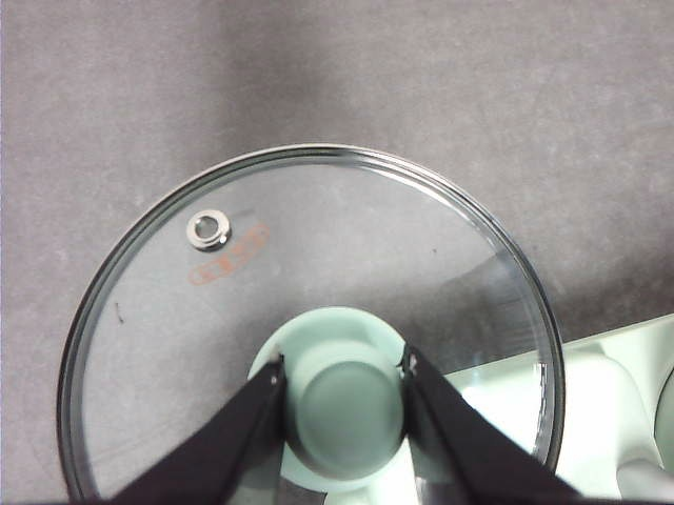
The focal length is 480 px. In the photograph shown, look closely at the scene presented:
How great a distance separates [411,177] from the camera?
0.161 meters

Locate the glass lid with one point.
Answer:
[317,264]

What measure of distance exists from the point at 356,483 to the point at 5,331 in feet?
1.050

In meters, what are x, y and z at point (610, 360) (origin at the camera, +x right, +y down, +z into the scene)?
(0.150, 0.061, 0.272)

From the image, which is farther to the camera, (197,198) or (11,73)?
(11,73)

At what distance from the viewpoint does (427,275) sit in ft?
1.121

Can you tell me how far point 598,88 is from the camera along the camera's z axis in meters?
0.401

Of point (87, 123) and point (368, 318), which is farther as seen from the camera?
point (87, 123)

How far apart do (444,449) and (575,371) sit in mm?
219

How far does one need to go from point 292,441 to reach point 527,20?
42.0 cm

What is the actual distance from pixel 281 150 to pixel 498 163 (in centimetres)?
27.2

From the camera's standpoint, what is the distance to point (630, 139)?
0.395 m

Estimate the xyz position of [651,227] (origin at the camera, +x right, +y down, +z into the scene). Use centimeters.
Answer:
(24.4, -2.0, 38.2)

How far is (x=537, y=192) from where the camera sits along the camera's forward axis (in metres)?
0.380

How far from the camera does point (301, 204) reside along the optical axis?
1.073 ft

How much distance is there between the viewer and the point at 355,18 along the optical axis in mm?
392

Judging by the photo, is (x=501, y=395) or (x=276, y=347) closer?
(x=276, y=347)

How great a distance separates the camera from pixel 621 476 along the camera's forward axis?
25.3cm
